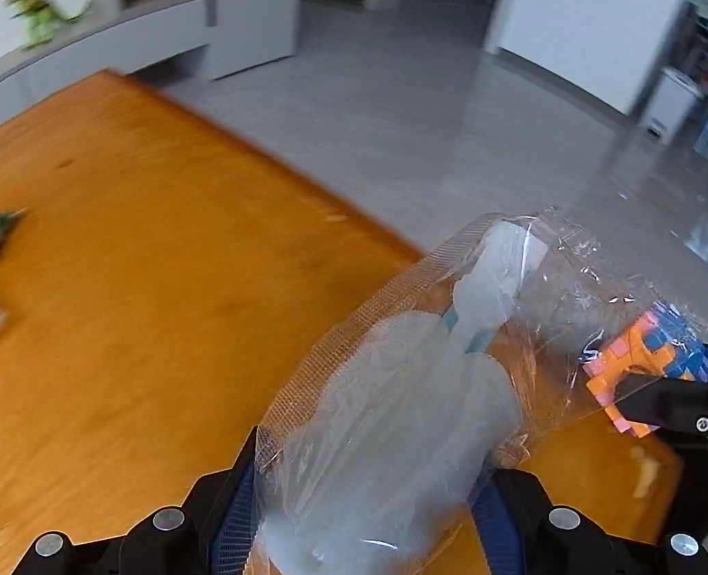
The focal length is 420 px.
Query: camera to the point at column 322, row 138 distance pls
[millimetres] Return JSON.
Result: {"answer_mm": 1177}
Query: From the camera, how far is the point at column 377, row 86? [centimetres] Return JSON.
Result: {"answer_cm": 145.6}
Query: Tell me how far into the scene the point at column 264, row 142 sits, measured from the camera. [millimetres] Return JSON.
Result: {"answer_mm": 1147}
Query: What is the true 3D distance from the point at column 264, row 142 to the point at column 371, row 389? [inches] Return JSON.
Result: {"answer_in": 45.5}
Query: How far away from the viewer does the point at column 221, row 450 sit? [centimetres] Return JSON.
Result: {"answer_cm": 20.2}
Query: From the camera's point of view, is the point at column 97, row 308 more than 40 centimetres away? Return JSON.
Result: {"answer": false}
